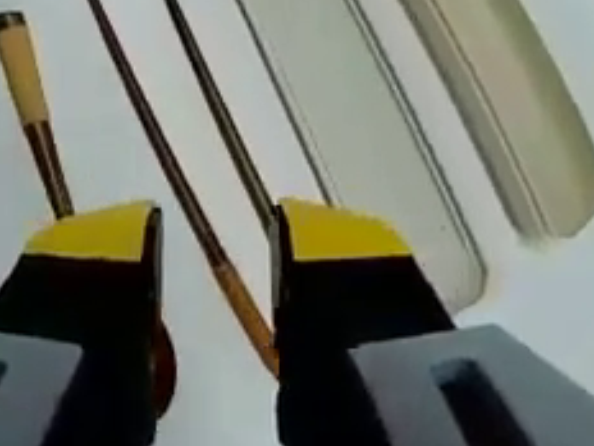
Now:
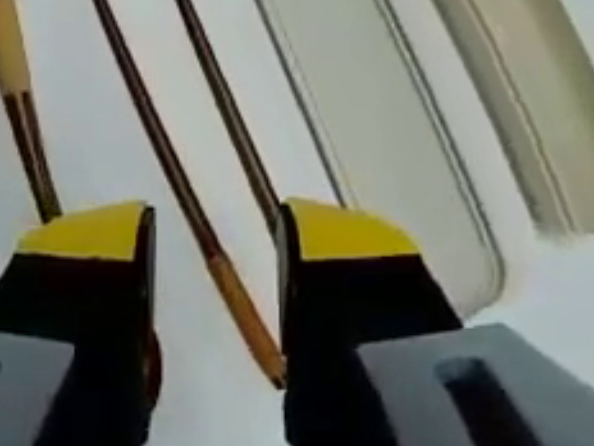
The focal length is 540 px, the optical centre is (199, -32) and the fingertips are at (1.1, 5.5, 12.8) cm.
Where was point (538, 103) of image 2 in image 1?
[513, 117]
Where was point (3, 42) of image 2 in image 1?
[21, 75]
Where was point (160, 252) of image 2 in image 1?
[167, 255]
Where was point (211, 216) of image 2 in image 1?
[215, 227]
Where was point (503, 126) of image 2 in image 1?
[480, 139]
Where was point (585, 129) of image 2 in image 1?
[558, 140]
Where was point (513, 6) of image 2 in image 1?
[488, 29]
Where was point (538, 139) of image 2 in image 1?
[513, 150]
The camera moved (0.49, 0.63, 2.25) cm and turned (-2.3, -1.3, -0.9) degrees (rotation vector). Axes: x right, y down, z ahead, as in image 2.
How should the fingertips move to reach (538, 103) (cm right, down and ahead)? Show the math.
Match in image 1: (513, 117)
Lens distortion: too large to triangulate
Depth by eye ≈ 21.8 cm
Right of the camera ≈ 16.4 cm
Down from the camera ≈ 6.5 cm
Offset = (right, down, depth) − fingertips = (16.4, 6.5, 21.8) − (1.1, 5.5, 12.8) = (15.3, 1.0, 9.0) cm
Between the fingers? no
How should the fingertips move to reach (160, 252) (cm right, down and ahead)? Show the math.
Match in image 1: (167, 255)
Lens distortion: too large to triangulate
Depth by eye ≈ 18.9 cm
Right of the camera ≈ -1.5 cm
Down from the camera ≈ 11.0 cm
Offset = (right, down, depth) − fingertips = (-1.5, 11.0, 18.9) − (1.1, 5.5, 12.8) = (-2.6, 5.5, 6.1) cm
Between the fingers? no
